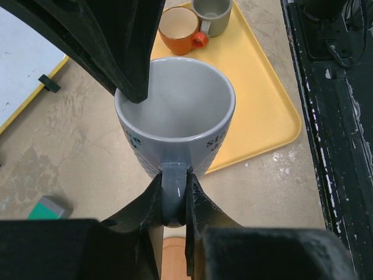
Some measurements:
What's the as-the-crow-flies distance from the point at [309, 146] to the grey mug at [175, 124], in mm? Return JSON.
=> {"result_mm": 249}
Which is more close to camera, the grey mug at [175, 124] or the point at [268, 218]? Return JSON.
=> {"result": "grey mug at [175, 124]"}
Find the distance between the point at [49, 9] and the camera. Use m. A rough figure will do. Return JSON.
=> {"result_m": 0.08}
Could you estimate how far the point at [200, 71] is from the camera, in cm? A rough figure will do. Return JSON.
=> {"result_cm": 15}
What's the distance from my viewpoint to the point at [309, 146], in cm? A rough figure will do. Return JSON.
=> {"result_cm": 34}
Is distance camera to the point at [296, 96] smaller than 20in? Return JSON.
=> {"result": true}
